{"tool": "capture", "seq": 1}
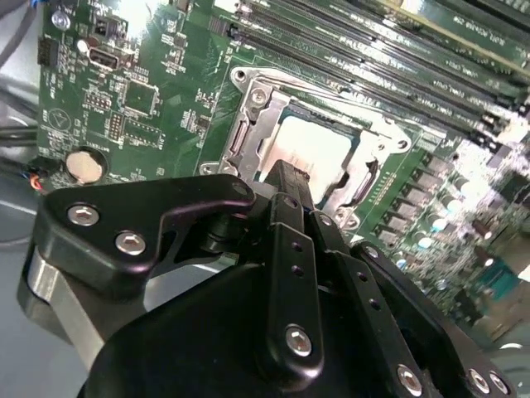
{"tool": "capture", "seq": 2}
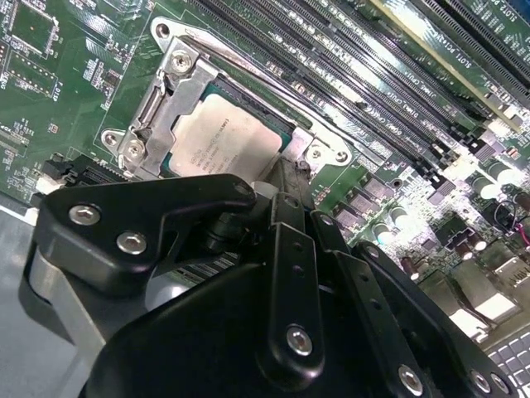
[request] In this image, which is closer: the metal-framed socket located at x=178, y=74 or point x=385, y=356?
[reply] point x=385, y=356
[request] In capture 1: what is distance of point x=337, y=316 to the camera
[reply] 87 mm
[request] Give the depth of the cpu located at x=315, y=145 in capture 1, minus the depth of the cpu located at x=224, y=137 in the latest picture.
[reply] 28 mm
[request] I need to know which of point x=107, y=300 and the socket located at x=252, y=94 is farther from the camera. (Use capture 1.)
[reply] the socket located at x=252, y=94
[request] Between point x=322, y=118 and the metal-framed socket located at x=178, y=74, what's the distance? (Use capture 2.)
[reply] 64 mm
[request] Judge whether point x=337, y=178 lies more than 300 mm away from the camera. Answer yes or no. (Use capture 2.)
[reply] no
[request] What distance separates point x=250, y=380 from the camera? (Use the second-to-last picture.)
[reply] 60 mm
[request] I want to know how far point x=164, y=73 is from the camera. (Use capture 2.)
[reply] 137 mm
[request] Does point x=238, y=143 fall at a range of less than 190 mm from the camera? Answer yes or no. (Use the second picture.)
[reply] yes
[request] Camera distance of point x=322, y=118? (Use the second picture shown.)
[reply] 146 mm
